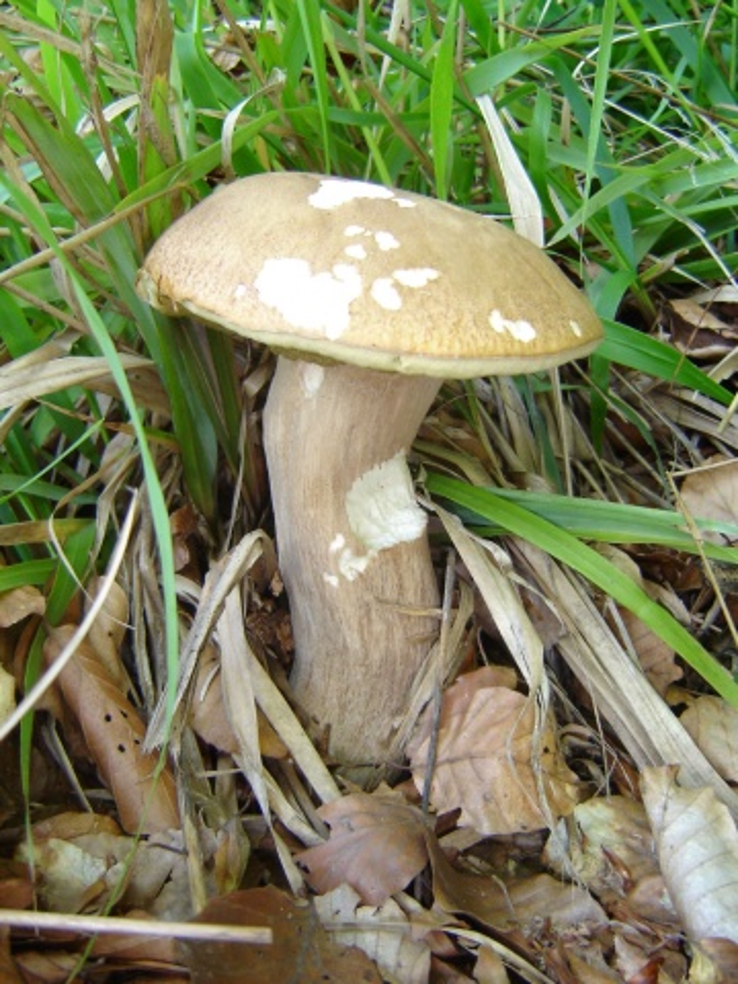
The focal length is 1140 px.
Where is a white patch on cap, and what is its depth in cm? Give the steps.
Position in the image: (310, 294)
Endpoints: (257, 279), (349, 306)
Apparent size = sqrt((349 - 257)**2 + (306 - 279)**2) = 96 px
Physical size ~ 2.1 cm
Depth = focal length * physical size / apparent size = 1140 * 2.1 / 96 = 24.9 cm
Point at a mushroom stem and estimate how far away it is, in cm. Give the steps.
Position in the image: (351, 546)
Endpoints: (339, 365), (367, 763)
Apparent size = sqrt((367 - 339)**2 + (763 - 365)**2) = 399 px
Physical size ~ 11.3 cm
Depth = focal length * physical size / apparent size = 1140 * 11.3 / 399 = 32.3 cm
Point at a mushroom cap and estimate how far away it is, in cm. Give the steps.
Position in the image: (367, 279)
Endpoints: (158, 242), (597, 320)
Apparent size = sqrt((597 - 158)**2 + (320 - 242)**2) = 446 px
Physical size ~ 10.0 cm
Depth = focal length * physical size / apparent size = 1140 * 10.0 / 446 = 25.6 cm
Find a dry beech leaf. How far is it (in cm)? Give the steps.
Position in the image: (115, 739)
Endpoints: (58, 628), (162, 829)
Apparent size = sqrt((162 - 58)**2 + (829 - 628)**2) = 226 px
Physical size ~ 6.2 cm
Depth = focal length * physical size / apparent size = 1140 * 6.2 / 226 = 31.3 cm
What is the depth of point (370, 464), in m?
0.312
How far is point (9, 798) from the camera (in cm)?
30.8
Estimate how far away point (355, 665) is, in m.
0.331
